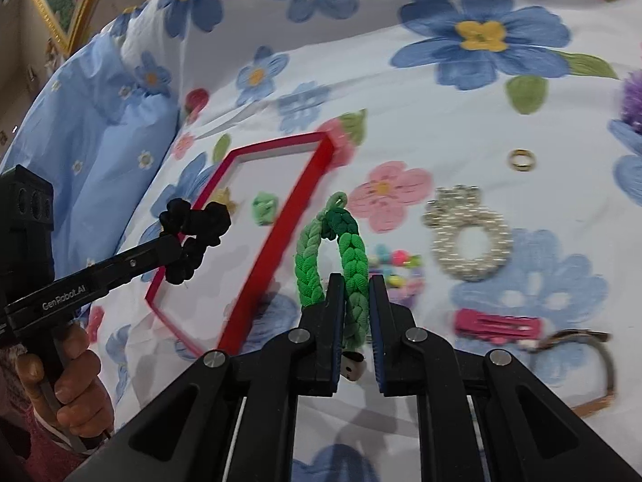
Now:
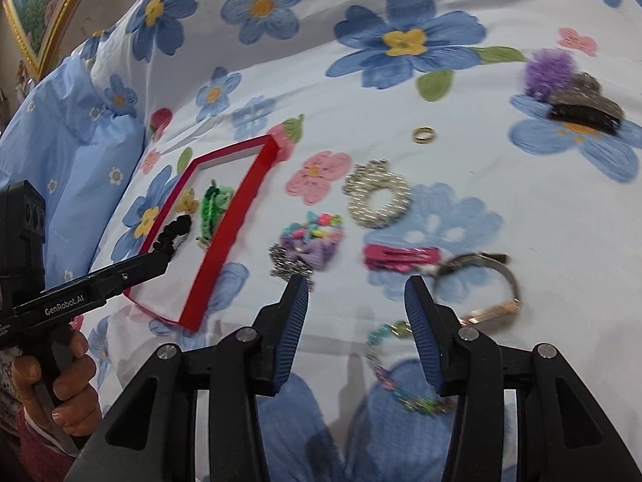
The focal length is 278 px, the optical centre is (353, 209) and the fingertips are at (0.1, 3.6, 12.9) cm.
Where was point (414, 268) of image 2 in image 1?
[511, 341]
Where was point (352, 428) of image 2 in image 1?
out of view
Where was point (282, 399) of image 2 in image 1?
[337, 476]
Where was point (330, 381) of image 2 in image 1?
[398, 465]
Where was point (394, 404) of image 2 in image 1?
out of view
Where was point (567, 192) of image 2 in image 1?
out of view
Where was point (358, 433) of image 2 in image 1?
out of view
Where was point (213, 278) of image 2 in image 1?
[254, 306]
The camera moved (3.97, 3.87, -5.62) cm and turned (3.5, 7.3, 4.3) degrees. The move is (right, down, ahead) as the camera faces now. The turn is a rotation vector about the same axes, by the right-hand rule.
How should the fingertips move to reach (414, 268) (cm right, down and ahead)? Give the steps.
Same point in image 1: (511, 341)
Lens distortion: too large to triangulate
Depth ≈ 19.8 cm
Right of the camera ≈ 4.5 cm
Down from the camera ≈ 4.3 cm
Offset = (right, down, depth) - fingertips = (4.5, 4.3, 19.8) - (0.1, 3.6, 12.9) = (4.4, 0.7, 6.9) cm
Would closing now pinch that exact spot? no
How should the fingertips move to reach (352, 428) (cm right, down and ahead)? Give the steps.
Same point in image 1: out of view, so can't triangulate
Depth ≈ 13.2 cm
Right of the camera ≈ -0.1 cm
Down from the camera ≈ 13.5 cm
Offset = (right, down, depth) - fingertips = (-0.1, 13.5, 13.2) - (0.1, 3.6, 12.9) = (-0.2, 9.9, 0.3) cm
Would closing now pinch that exact spot? no
